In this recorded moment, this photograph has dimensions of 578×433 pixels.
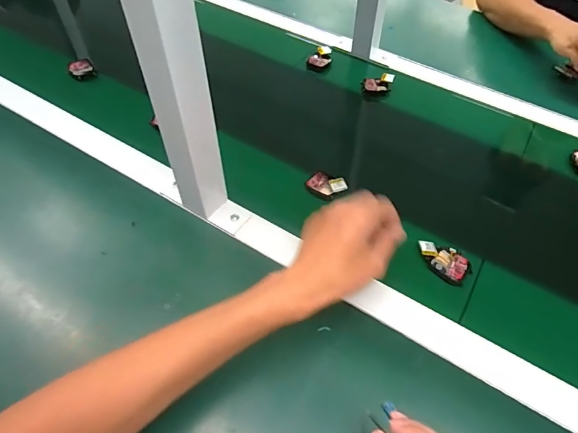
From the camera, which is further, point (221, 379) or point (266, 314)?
point (221, 379)

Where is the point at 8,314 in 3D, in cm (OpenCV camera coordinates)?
(-27.4, 9.4, 44.6)

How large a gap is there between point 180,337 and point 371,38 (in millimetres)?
590

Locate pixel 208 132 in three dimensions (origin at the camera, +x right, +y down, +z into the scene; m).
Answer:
(-0.081, -0.089, 0.430)

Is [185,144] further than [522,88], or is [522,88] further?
[522,88]

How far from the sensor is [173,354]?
332mm

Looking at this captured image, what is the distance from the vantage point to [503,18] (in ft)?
2.515

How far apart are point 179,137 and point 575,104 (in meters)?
0.685

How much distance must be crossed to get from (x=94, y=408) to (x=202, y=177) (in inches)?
9.41

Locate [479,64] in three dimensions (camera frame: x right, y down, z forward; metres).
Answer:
(0.385, -0.309, 0.779)

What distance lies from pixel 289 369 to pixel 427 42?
706 mm

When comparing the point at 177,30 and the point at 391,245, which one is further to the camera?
the point at 391,245

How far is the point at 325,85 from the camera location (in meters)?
0.748

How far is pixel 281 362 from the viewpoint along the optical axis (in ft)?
1.368

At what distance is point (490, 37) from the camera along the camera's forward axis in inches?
31.92

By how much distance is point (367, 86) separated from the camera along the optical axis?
67.1 centimetres

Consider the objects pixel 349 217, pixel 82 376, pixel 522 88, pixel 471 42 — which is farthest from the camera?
pixel 471 42

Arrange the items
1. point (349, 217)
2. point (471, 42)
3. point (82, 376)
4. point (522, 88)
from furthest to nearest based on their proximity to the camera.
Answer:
1. point (471, 42)
2. point (522, 88)
3. point (349, 217)
4. point (82, 376)

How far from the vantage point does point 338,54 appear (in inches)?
28.31

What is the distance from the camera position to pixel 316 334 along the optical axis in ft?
1.402

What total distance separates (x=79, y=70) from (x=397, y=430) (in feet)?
2.193

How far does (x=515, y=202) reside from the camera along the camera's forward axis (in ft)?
3.933

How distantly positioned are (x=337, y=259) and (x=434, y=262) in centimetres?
15.6
